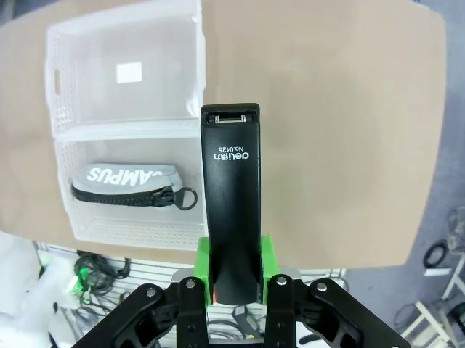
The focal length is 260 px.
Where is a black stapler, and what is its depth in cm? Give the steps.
Location: (232, 199)
Opposite edges: (205, 205), (260, 203)
Apparent size = √((260 - 205)² + (205 - 203)²) = 55 px
Physical size ≈ 2.8 cm
Depth = focal length · physical size / apparent size = 260 · 2.8 / 55 = 13.2 cm
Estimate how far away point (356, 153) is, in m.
0.462
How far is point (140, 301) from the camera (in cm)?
10.2
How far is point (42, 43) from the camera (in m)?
0.406
